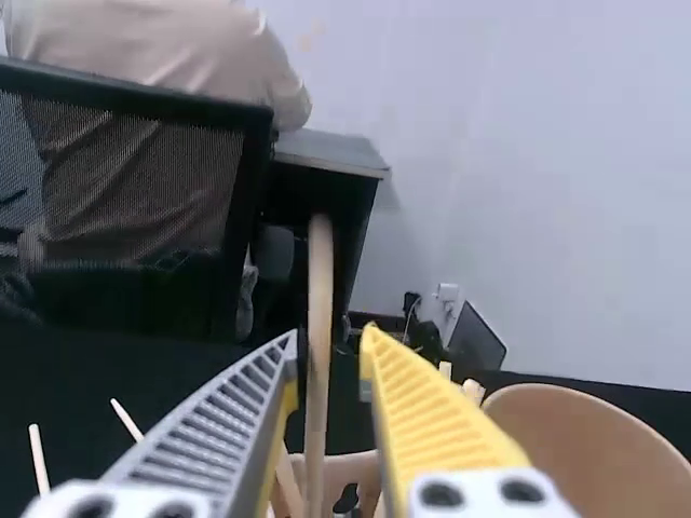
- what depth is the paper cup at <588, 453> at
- 7.9 in
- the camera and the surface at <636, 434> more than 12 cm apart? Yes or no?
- yes
